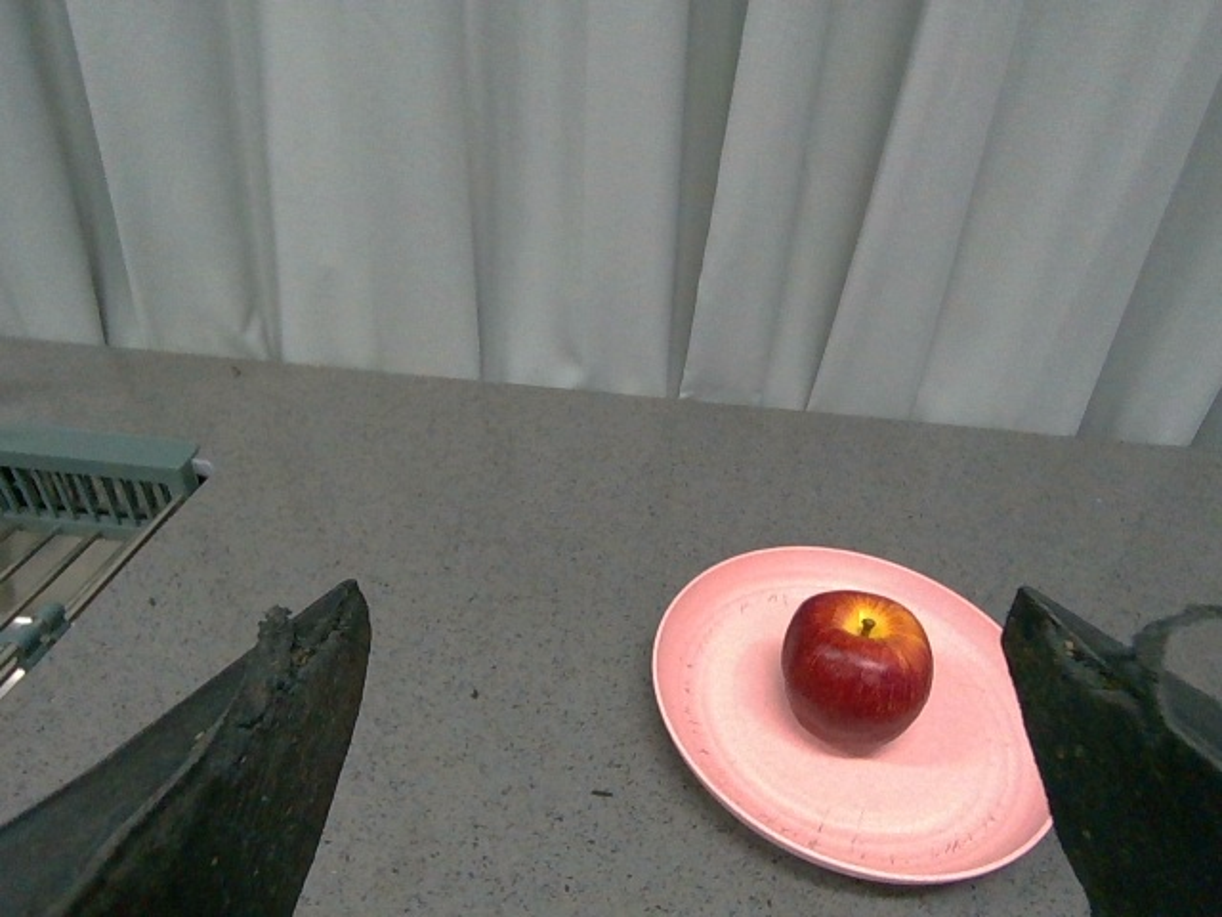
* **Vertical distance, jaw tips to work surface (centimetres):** 28.8
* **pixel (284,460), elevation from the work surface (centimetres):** 0.0
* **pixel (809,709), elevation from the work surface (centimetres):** 4.1
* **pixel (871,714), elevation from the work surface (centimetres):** 5.4
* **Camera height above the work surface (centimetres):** 35.8
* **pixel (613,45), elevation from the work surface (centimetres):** 31.1
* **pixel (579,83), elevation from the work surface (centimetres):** 28.1
